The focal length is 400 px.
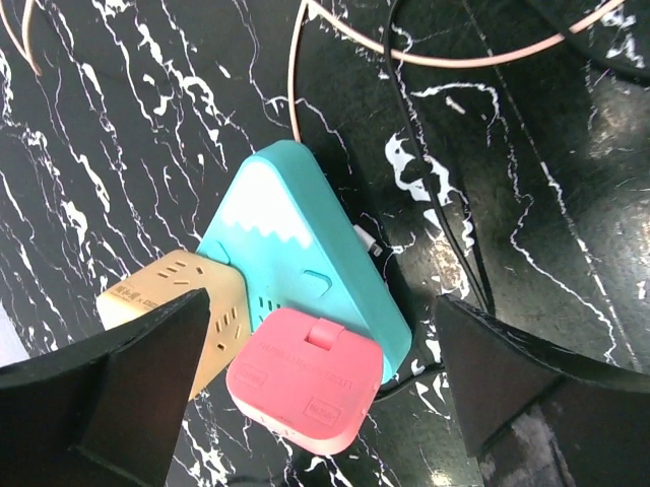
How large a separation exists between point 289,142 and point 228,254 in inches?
2.87

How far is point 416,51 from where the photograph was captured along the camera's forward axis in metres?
0.186

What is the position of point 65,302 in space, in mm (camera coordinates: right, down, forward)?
(-273, 58, 410)

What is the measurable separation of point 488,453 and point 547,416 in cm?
3.3

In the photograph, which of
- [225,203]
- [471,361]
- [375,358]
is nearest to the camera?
[471,361]

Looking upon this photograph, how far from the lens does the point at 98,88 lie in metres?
0.300

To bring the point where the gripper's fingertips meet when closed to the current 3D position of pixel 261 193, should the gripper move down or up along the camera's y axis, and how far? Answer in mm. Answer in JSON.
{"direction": "up", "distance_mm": 45}

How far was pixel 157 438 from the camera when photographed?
0.342 feet

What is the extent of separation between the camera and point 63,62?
311 millimetres

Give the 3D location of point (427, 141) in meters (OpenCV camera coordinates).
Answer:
(0.050, -0.052, 0.195)

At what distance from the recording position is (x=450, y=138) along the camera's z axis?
0.189 m

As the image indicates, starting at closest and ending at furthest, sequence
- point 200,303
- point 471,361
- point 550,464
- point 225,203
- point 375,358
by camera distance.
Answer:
point 550,464, point 471,361, point 200,303, point 375,358, point 225,203

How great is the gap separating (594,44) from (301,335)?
17.5 centimetres

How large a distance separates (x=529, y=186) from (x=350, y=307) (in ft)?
0.327

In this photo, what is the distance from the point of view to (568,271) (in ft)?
0.590

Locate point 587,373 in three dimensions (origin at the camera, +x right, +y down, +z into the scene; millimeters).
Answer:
(50, 24, 75)

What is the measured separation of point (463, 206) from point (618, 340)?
91 millimetres

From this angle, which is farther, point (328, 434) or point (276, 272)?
point (276, 272)

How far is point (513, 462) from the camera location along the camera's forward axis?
0.292 ft

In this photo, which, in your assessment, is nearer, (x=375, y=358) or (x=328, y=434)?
(x=328, y=434)

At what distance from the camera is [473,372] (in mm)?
112

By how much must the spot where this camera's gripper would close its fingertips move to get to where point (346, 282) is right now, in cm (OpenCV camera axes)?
(1.2, -0.2, 4.3)

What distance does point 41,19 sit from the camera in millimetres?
311

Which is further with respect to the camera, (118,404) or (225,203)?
(225,203)

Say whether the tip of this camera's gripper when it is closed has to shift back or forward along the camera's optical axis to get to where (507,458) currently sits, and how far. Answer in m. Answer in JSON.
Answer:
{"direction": "back", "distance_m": 0.058}

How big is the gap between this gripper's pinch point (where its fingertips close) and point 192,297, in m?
0.046

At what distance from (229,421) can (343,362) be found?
0.197m
